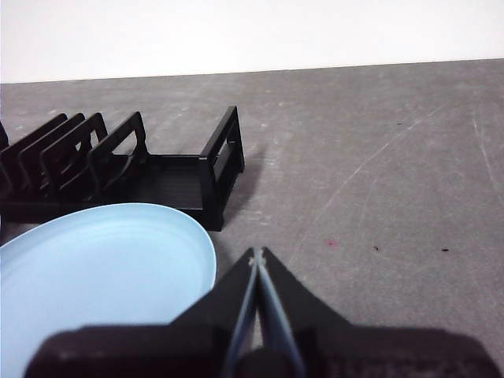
[request] right of the claw: the blue plate located at column 124, row 263?
[a] Yes [b] No
[reply] [b] No
[request] To aim the TCP right at the blue plate located at column 124, row 263, is that up or down in the image?
[a] down [b] up
[reply] [a] down
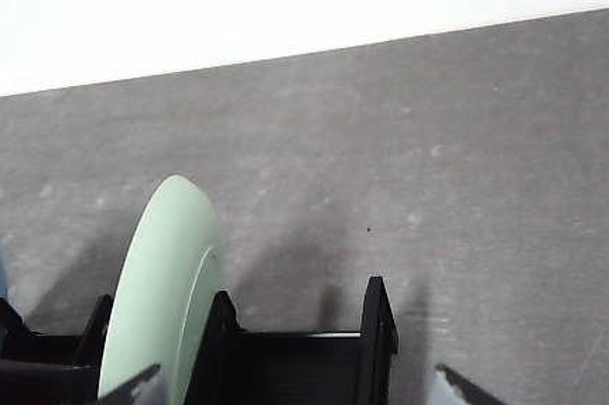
[request] right of the claw: the round pale green plate located at column 170, row 280?
[a] No [b] Yes
[reply] [a] No
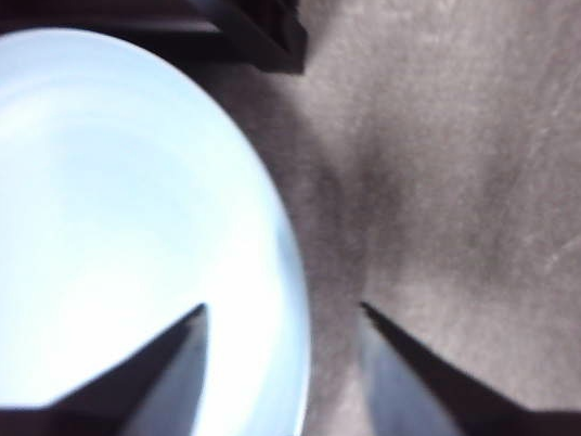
[request] right of the claw: the plate located at column 103, row 203?
[a] Yes [b] No
[reply] [b] No
